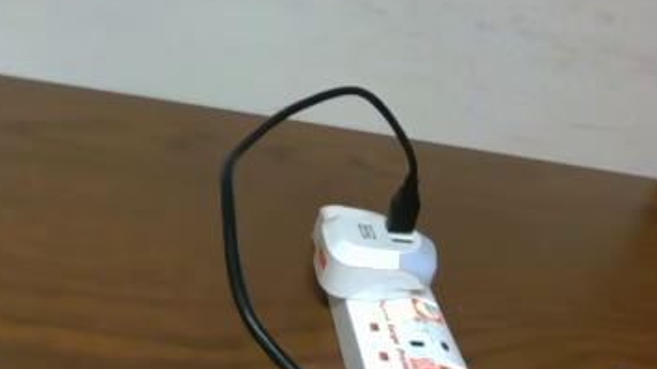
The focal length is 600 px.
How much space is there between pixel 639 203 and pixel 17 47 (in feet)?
2.068

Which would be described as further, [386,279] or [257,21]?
[257,21]

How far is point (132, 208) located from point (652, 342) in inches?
14.60

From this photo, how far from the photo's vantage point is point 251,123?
23.46 inches

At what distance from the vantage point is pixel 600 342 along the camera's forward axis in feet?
1.345

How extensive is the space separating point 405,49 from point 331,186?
179 mm

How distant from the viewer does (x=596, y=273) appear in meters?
0.490

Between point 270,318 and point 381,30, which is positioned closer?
point 270,318

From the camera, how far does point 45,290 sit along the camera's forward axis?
1.066 ft

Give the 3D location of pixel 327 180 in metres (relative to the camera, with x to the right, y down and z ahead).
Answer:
(-0.002, -0.003, 0.524)

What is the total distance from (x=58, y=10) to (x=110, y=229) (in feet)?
0.851

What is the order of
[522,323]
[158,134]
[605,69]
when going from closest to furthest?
[522,323]
[158,134]
[605,69]

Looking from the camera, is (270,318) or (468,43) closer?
(270,318)

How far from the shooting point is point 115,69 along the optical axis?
0.572m

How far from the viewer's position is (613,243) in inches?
21.36

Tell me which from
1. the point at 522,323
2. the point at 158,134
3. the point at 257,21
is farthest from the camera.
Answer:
the point at 257,21

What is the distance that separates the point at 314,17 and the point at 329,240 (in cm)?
29.1

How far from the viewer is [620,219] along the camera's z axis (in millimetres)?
589

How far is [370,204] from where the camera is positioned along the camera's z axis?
0.504 m

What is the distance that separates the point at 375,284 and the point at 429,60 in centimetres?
33.1

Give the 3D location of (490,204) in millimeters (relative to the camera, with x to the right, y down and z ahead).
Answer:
(145, 19, 557)

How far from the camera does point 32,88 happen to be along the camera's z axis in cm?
55.4

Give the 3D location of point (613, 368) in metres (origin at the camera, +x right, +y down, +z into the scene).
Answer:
(0.178, 0.116, 0.387)
